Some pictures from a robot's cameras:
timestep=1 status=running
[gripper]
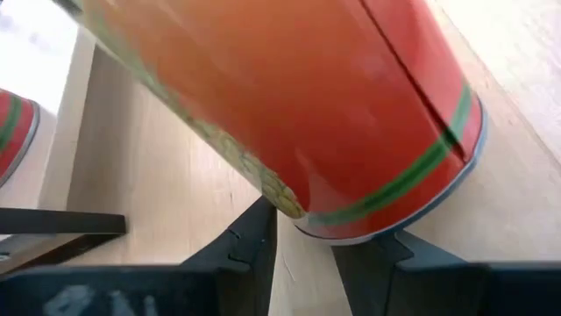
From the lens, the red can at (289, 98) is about 57 millimeters away.
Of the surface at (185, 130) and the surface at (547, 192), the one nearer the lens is the surface at (547, 192).
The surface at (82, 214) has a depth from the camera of 132 millimeters.
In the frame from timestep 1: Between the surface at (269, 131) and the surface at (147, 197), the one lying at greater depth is the surface at (147, 197).
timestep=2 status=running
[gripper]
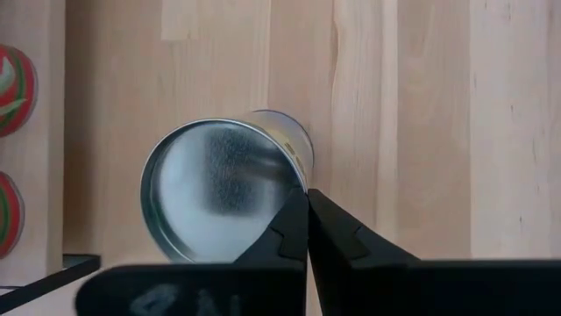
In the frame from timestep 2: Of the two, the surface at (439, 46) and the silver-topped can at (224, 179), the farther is the surface at (439, 46).
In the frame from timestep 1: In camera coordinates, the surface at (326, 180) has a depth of 66 millimeters.
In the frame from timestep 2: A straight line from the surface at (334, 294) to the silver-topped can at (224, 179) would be 63 millimeters long.
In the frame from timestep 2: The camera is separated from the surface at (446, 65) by 194 millimeters.
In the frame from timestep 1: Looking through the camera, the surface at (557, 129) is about 87 millimeters away.
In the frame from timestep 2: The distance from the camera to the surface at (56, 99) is 201 millimeters.
